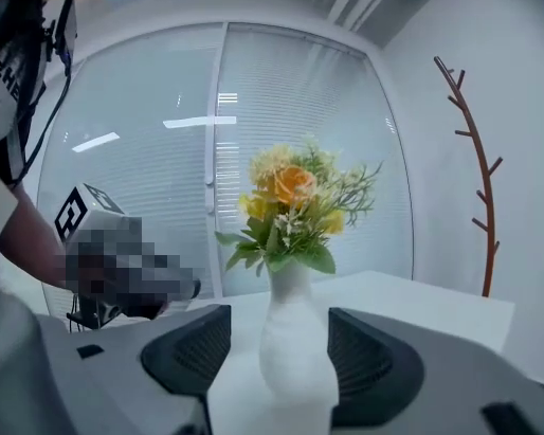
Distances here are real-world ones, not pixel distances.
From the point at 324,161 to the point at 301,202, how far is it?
53 millimetres

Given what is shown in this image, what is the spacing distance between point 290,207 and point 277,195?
1.7 cm

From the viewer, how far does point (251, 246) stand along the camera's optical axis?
0.16m

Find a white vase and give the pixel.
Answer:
(292,330)

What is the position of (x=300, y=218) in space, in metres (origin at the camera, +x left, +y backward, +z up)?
(-0.025, -0.139, -0.001)

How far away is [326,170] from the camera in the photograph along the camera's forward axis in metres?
0.15

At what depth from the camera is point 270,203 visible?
0.15m

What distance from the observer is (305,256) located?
137 mm

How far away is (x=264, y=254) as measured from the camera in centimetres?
15.1

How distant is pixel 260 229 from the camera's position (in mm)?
159

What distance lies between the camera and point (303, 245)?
5.57 inches

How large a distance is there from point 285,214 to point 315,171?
0.05 metres

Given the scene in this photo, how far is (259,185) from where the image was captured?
16.8 centimetres

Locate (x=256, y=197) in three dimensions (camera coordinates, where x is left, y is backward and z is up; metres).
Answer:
(0.016, -0.170, 0.021)
